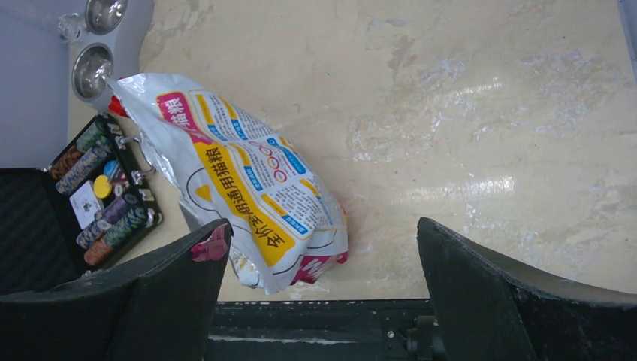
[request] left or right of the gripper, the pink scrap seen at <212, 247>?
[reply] left
